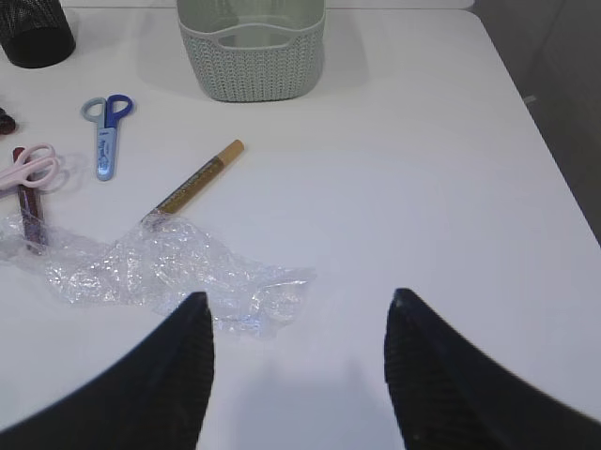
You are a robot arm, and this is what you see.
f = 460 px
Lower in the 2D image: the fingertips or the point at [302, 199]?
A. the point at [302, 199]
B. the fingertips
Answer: B
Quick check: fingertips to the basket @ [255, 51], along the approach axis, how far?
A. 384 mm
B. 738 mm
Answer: A
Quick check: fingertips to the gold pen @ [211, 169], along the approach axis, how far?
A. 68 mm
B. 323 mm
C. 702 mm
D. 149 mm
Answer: B
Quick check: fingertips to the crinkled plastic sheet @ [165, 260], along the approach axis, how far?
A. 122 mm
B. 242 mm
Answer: B
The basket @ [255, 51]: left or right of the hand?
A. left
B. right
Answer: A
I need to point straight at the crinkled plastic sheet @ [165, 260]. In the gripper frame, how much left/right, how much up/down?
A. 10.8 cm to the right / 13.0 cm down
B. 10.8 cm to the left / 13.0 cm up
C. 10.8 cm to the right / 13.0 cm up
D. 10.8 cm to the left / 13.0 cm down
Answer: D
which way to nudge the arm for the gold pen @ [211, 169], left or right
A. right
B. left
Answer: B
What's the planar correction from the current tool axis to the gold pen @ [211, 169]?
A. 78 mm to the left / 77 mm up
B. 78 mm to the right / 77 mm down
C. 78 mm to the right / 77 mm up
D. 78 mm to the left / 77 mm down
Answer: D
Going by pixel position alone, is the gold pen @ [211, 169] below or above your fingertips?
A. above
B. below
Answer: A
